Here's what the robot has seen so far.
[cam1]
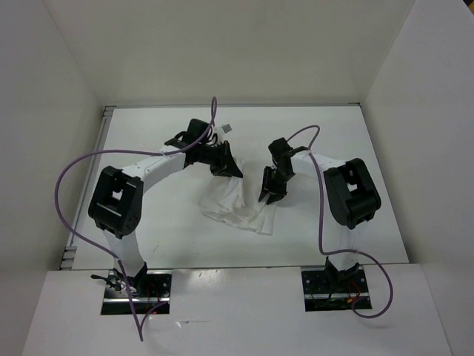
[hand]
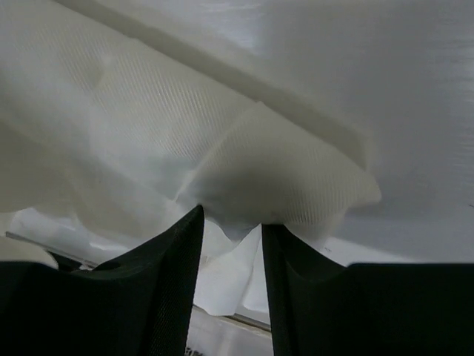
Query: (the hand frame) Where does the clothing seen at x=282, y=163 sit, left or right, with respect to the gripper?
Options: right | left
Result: right
